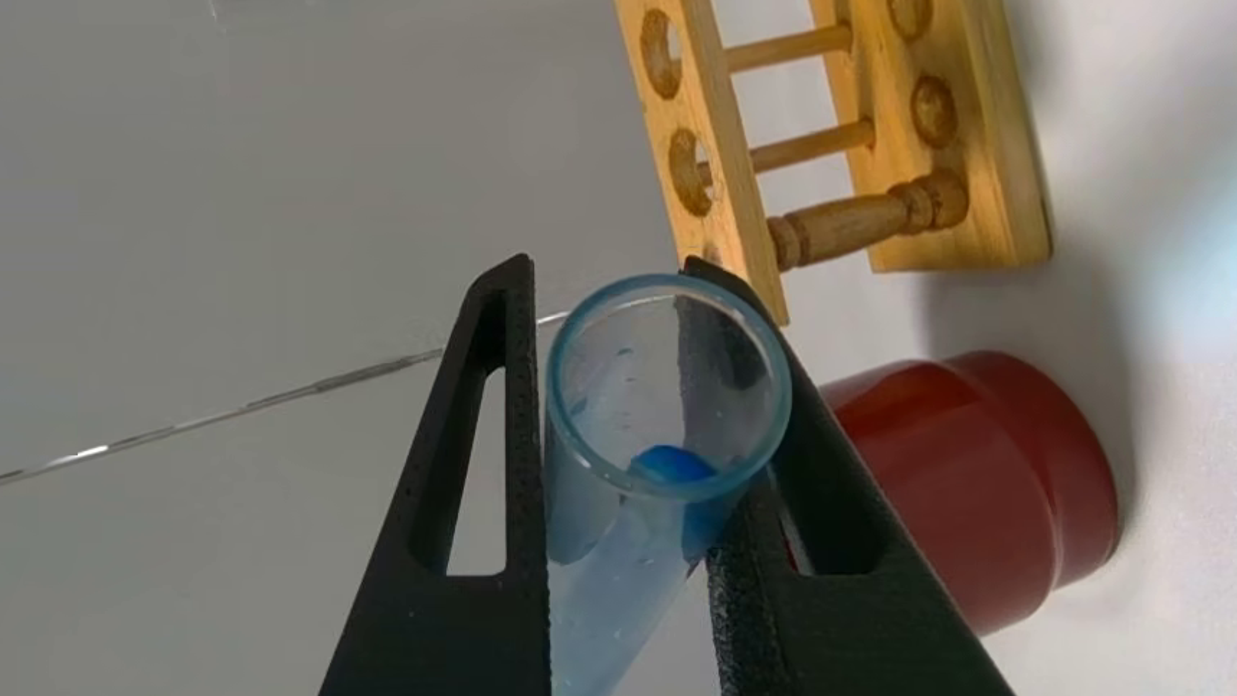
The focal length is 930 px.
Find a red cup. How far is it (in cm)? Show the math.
Location: (971, 434)
Edge pixels: (924, 362), (1065, 583)
Size in pixels = √((1065 − 924)² + (583 − 362)²) = 262 px
Actual size ≈ 6.7 cm
Depth = focal length × actual size / size in pixels = 930 × 6.7 / 262 = 23.8 cm
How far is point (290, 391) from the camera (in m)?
0.41
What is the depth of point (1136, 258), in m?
0.21
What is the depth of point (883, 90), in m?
0.27
